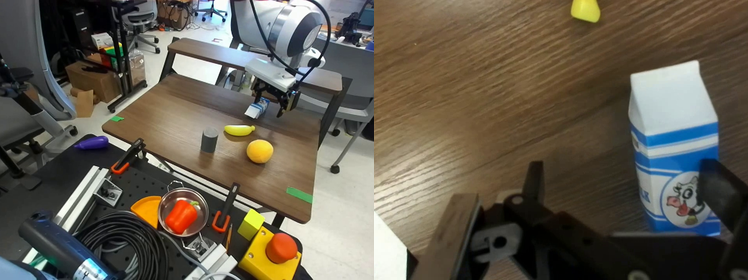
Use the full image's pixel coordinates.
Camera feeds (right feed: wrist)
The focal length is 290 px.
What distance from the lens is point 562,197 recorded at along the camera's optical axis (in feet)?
0.703

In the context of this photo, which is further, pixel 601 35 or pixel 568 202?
pixel 568 202

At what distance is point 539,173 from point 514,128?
0.208 ft

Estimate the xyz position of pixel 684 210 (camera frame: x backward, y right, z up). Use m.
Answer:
(-0.161, 0.071, -0.040)

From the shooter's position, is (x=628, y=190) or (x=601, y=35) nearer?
(x=601, y=35)

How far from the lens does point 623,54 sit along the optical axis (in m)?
0.172

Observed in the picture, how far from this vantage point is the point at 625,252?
7.7 cm

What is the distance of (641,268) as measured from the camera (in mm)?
71

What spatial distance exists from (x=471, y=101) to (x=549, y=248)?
0.418 feet

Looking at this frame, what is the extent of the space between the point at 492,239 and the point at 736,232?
8.6 centimetres

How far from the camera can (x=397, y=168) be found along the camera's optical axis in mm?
210

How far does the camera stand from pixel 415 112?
195mm

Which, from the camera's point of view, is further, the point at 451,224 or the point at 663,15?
the point at 663,15

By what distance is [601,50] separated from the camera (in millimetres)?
172

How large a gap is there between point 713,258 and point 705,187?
0.074m

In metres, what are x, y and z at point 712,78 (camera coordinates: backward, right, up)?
(-0.174, 0.094, 0.038)

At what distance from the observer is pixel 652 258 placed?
84 millimetres
